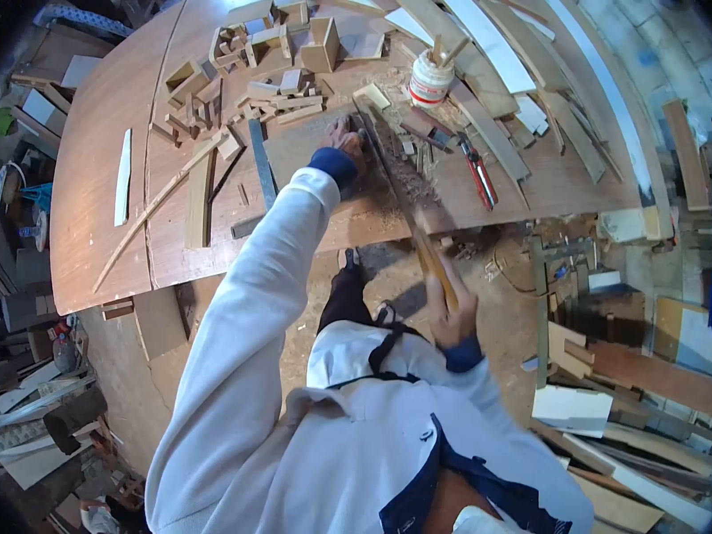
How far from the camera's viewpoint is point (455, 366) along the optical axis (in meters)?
0.361

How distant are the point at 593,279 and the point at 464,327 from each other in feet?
4.968

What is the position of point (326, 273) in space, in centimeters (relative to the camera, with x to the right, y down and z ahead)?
(-14.0, 3.0, 131.9)

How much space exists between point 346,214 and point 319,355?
0.275 metres

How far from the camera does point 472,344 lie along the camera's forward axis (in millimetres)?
351

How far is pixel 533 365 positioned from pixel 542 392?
21.5 cm

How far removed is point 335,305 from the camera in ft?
2.486

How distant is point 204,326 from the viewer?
21.8 centimetres

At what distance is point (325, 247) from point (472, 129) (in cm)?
40.4

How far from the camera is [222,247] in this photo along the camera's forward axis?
0.542m

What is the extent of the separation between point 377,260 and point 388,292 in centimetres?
16.0

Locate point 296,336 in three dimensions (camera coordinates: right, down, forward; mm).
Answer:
(-293, 340, 1299)

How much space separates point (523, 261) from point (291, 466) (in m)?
1.438

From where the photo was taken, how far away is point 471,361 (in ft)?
1.144

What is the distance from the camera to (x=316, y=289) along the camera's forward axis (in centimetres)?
130.5

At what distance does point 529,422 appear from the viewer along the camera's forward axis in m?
1.280

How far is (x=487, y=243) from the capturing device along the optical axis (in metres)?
1.236

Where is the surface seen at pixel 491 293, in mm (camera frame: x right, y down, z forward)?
(706, 135, 1304)
